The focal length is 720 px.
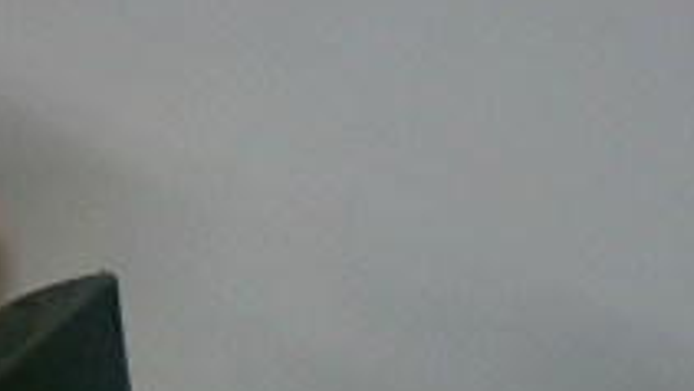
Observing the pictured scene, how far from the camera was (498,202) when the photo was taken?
208 millimetres

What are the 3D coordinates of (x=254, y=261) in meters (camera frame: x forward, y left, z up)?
(0.207, 0.026, -0.019)

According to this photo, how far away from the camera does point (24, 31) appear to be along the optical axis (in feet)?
0.979

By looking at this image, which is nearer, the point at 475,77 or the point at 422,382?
the point at 422,382

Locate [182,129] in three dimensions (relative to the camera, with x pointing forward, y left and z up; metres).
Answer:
(0.248, 0.054, 0.022)

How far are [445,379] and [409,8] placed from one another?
155 mm

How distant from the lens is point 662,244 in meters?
0.190

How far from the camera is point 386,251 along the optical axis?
0.203 metres

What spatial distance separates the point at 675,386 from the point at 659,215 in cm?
5.3

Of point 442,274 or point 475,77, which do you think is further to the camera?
point 475,77

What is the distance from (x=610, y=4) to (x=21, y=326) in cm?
24.3

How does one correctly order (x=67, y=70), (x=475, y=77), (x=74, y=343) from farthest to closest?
(x=67, y=70) → (x=475, y=77) → (x=74, y=343)

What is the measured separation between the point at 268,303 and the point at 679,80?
15.2 centimetres

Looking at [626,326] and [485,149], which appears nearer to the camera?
[626,326]

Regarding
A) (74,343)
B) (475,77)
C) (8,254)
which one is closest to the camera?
(74,343)

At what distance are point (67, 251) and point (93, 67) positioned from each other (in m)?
0.087

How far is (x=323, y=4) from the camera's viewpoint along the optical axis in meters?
0.284

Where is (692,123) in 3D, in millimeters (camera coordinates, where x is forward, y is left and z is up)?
(218, -109, 23)

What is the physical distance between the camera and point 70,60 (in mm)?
281

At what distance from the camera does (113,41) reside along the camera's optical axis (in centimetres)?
28.6

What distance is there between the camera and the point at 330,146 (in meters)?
0.233

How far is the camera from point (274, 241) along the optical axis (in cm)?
21.1

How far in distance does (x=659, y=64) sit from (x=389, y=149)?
0.097m
